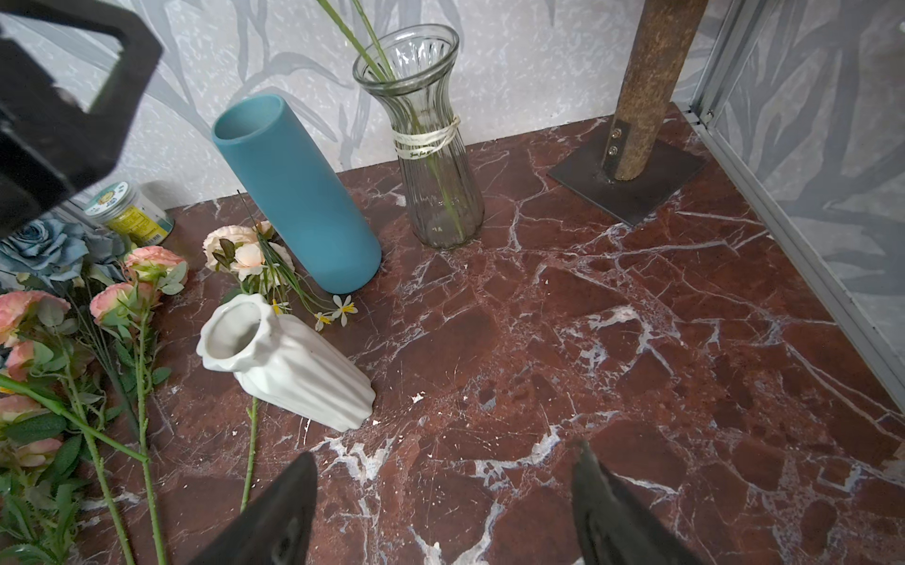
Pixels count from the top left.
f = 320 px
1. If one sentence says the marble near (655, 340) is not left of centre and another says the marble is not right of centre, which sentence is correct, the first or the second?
The first.
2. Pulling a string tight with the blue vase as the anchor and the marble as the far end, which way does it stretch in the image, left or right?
Right.
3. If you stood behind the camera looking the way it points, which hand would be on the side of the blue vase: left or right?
Left.
